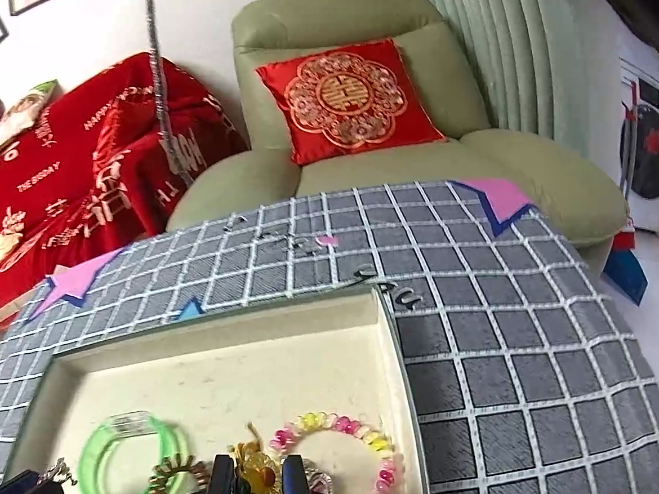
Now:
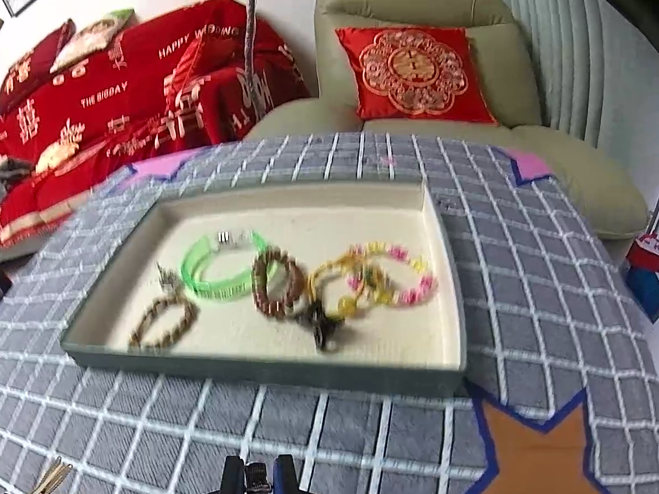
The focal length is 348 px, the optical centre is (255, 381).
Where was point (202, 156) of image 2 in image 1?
[115, 263]
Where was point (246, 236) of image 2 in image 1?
[147, 423]
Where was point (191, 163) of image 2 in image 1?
[103, 273]
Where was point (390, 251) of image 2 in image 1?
[333, 425]
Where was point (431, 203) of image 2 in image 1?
[388, 328]
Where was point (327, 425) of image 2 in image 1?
out of view
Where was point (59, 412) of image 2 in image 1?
out of view
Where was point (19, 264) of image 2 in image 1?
out of view
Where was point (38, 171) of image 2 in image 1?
out of view
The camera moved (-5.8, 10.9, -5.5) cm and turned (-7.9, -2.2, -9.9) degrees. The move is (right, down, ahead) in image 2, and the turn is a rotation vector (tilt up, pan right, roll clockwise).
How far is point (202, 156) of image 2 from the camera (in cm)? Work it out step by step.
In image 1: (115, 263)
Lens distortion: too large to triangulate
Estimated depth ≈ 47.5 cm
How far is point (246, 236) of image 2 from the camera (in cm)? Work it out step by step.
In image 1: (147, 423)
Lens distortion: too large to triangulate
Estimated depth ≈ 28.8 cm
